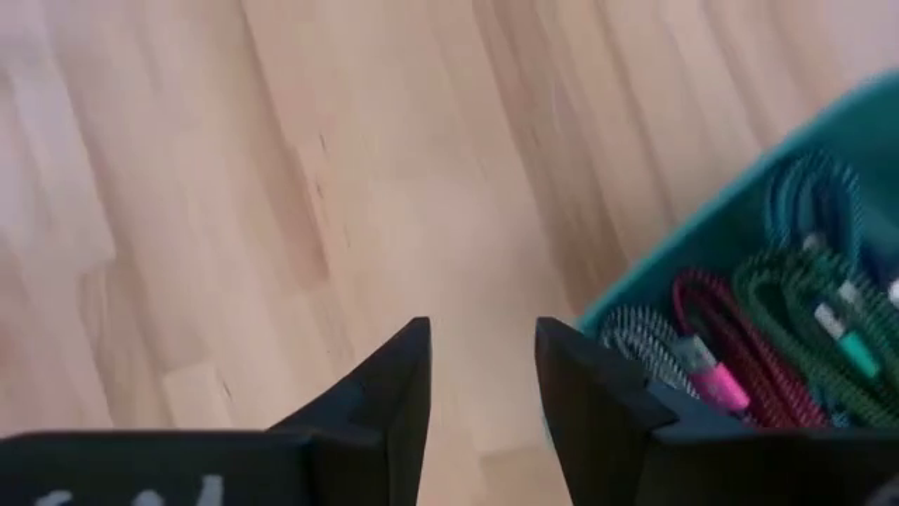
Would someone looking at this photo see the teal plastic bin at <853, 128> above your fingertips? yes
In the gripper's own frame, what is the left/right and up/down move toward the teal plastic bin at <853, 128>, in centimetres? right 13.6 cm; up 4.2 cm
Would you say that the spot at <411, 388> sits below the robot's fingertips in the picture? yes
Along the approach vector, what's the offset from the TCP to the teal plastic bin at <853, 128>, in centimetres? roughly 7.5 cm
